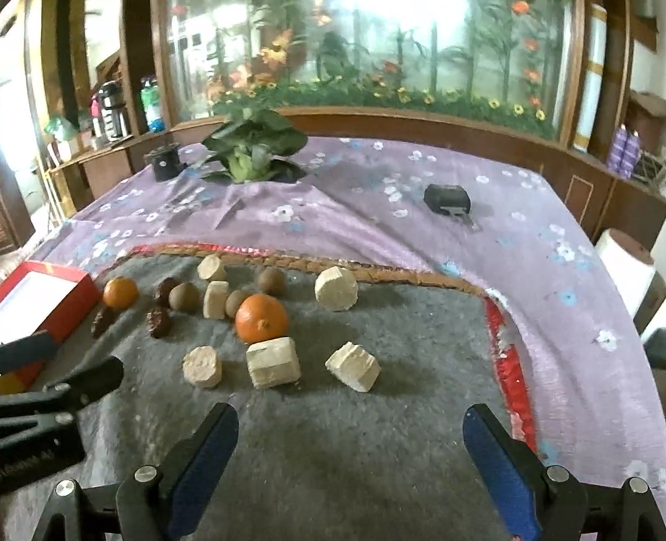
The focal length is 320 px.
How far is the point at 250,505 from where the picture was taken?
4.82 inches

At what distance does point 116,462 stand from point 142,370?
0.237 feet

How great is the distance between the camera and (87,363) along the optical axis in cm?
18.8

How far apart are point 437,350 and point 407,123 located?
116.8 centimetres

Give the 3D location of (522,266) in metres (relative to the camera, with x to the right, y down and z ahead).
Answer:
(0.189, -0.011, 0.281)

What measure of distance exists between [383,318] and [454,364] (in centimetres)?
6.0

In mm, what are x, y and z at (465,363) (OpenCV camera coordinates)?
(86, 58, 187)

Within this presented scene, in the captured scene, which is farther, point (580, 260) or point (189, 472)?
point (580, 260)

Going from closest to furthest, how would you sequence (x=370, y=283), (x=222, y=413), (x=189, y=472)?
(x=189, y=472) → (x=222, y=413) → (x=370, y=283)

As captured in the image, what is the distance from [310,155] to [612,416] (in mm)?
581

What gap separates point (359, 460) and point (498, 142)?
132.3cm

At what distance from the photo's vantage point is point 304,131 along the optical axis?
4.063 feet

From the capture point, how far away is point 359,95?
1.183 meters

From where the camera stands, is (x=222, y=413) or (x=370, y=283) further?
(x=370, y=283)

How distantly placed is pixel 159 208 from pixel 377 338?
39.3 centimetres

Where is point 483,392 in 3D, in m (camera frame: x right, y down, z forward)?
(0.092, 0.072, 0.168)

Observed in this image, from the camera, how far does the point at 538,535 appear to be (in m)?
0.039

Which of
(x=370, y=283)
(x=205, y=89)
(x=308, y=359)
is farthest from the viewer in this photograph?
(x=205, y=89)

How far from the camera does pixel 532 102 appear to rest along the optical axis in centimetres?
101.1

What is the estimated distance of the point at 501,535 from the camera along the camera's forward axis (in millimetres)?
98

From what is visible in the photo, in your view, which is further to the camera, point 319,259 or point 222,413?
point 319,259

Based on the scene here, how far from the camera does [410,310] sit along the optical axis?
0.228 meters

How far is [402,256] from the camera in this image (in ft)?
0.917
